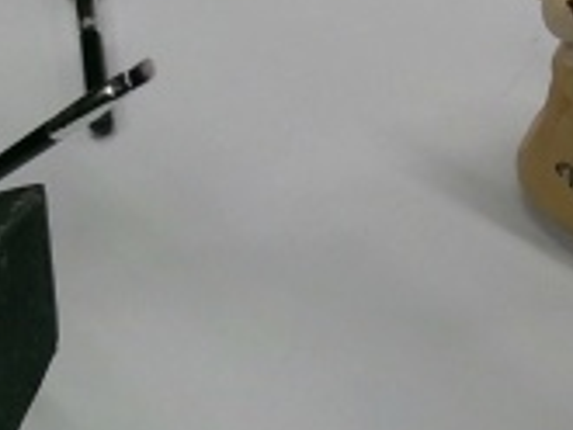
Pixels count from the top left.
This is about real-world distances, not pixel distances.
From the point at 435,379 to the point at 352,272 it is 2.0 inches.
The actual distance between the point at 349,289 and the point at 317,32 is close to 6.2 inches.
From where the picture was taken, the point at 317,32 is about 15.0 inches away.
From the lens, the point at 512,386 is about 9.7 inches away.
